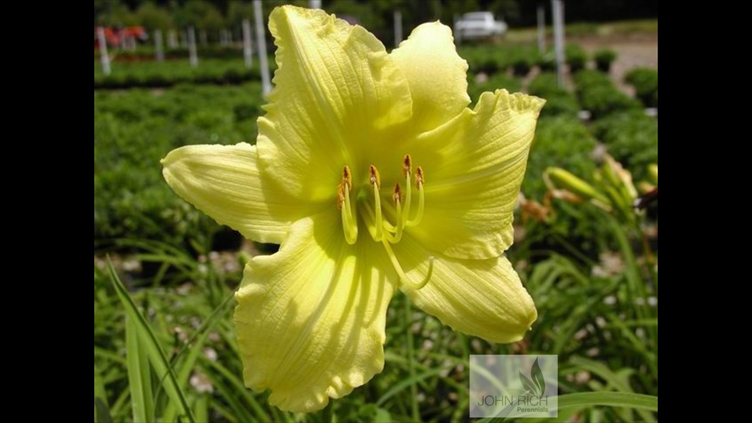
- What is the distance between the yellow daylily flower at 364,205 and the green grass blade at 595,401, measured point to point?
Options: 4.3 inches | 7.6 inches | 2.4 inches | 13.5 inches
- 4.3 inches
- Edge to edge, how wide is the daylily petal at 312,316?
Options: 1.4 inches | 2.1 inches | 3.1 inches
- 2.1 inches
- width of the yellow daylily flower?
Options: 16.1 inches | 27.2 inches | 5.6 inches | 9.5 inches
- 5.6 inches
